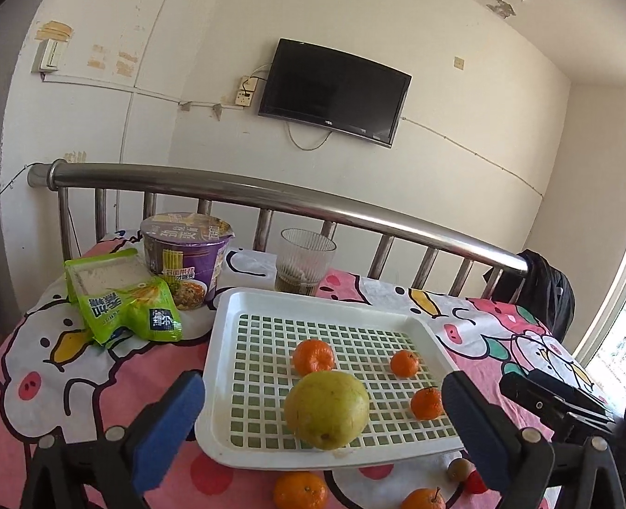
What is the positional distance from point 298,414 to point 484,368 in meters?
0.383

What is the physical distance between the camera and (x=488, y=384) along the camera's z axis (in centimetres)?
36.4

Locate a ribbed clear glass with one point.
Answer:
(305, 261)

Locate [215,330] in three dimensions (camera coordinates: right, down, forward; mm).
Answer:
(-108, 81, 292)

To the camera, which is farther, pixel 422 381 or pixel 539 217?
pixel 539 217

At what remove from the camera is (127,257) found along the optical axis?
0.341 m

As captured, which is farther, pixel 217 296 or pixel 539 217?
pixel 539 217

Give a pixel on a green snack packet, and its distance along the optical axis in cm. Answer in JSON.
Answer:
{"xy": [127, 308], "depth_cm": 25.6}

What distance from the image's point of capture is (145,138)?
112.4 centimetres

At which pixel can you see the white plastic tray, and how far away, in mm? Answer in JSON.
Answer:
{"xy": [221, 342], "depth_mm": 279}

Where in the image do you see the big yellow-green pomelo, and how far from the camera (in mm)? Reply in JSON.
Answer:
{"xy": [326, 409], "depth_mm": 185}

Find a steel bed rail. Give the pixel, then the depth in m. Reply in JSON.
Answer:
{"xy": [280, 198], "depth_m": 0.586}

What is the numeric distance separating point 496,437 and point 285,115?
5.181 feet

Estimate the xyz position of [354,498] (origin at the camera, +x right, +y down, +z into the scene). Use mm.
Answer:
(35, 206, 176)

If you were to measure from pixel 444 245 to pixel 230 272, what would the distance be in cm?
51.4

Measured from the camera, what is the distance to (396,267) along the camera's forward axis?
1.867 m

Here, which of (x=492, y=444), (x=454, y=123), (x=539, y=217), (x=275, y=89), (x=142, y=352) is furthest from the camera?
(x=539, y=217)

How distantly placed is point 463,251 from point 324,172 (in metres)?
1.081

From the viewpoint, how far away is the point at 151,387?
0.226m

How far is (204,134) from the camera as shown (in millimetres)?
1460

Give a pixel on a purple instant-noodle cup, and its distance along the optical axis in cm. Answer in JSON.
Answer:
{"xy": [184, 259], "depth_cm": 32.5}

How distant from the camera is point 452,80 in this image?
1401 millimetres

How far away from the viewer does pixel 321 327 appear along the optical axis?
0.392 meters
